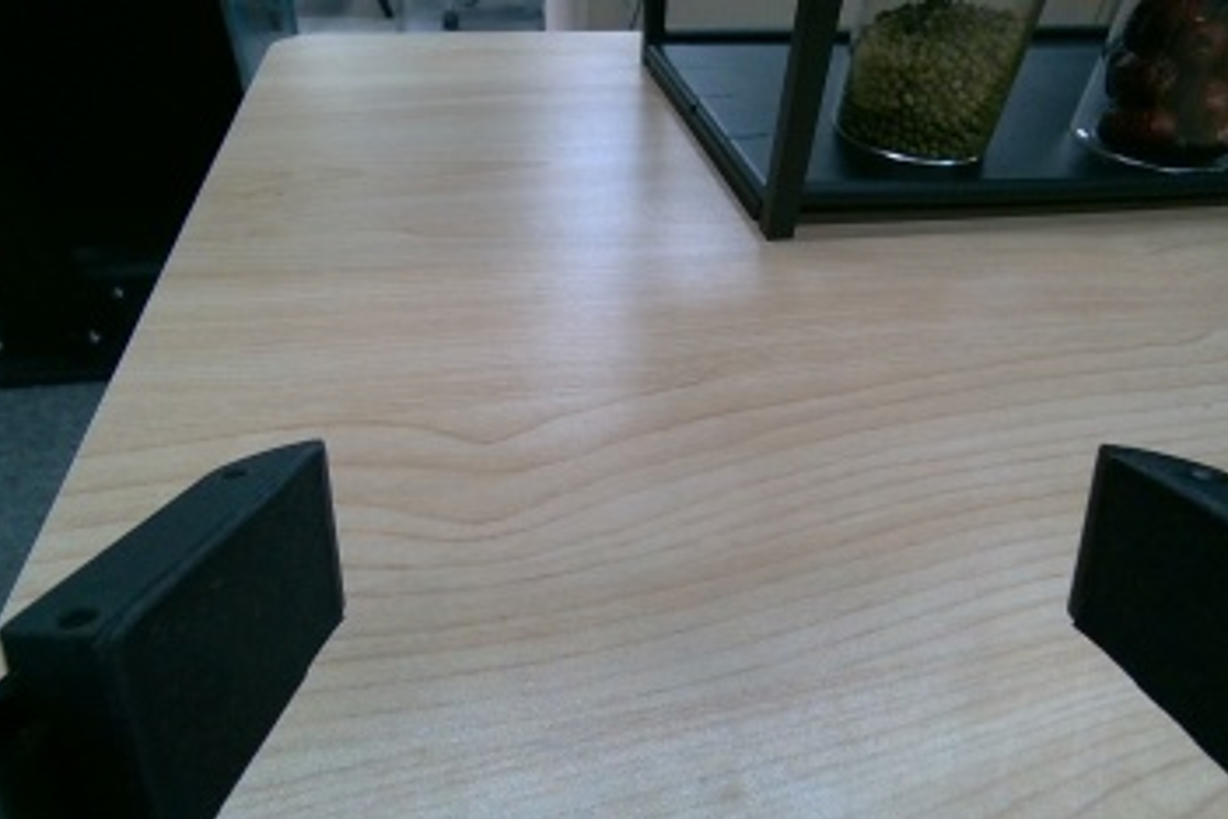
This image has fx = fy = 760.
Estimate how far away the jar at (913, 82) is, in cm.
27.8
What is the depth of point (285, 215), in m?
0.261
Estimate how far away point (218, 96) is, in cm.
114.2
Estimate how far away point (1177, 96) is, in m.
0.292
